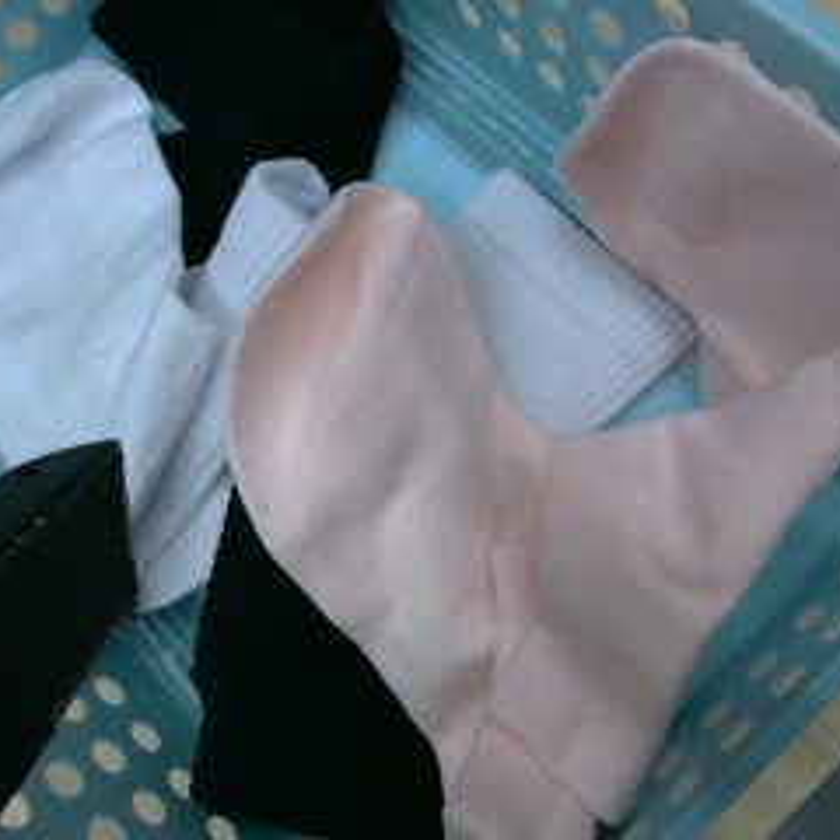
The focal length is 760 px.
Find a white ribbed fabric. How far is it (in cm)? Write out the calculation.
Position in the image: (582, 334)
Edge pixels: (448, 224), (635, 393)
Apparent span = sqrt((635 - 448)^2 + (393 - 224)^2) = 252 px
True span: about 6.9 cm
Distance = focal length * true span / apparent span = 760 * 6.9 / 252 = 20.8 cm
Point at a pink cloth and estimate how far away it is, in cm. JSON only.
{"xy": [526, 561], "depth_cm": 17.4}
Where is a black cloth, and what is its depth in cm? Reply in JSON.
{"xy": [316, 761], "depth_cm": 17.8}
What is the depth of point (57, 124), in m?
0.235
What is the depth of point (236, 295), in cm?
18.6
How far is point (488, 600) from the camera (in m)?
0.175
